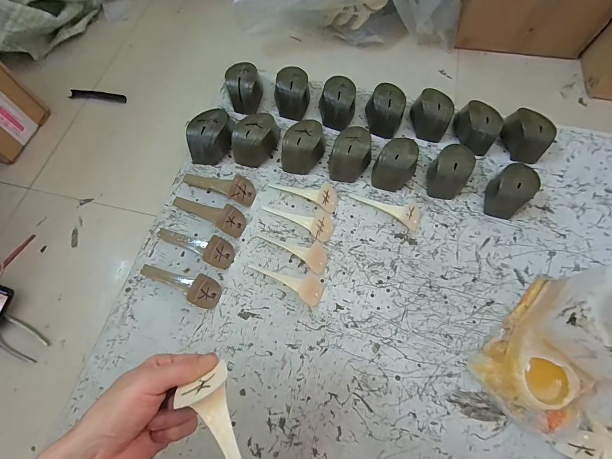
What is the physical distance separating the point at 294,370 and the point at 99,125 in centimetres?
64.7

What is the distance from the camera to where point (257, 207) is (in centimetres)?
59.5

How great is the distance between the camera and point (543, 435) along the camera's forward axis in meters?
0.454

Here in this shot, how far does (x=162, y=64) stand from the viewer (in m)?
0.728

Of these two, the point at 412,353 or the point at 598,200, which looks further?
the point at 598,200

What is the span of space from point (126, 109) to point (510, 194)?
793 millimetres

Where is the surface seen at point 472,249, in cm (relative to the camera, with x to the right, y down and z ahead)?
(29.9, 3.6, 56.5)

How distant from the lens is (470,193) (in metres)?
0.607

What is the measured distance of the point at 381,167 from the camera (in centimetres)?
57.7

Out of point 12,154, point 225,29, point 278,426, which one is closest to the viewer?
point 278,426

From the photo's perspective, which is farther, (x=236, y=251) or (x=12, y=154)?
(x=12, y=154)

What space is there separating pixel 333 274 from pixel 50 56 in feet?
2.779

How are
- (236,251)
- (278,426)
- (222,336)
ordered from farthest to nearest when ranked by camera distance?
(236,251)
(222,336)
(278,426)

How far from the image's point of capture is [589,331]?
395 mm

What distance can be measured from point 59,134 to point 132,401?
0.655 meters

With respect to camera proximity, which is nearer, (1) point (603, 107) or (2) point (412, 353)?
(2) point (412, 353)

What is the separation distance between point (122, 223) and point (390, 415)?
0.562m

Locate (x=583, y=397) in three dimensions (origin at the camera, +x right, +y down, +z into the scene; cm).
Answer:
(39.8, 24.1, 45.1)

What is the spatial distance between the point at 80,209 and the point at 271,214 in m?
0.365

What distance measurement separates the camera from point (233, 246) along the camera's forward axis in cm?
56.4

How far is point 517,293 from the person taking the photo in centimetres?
53.4

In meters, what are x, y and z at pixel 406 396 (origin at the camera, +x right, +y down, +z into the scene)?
(0.152, 0.252, 0.474)

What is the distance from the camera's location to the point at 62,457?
23.8cm
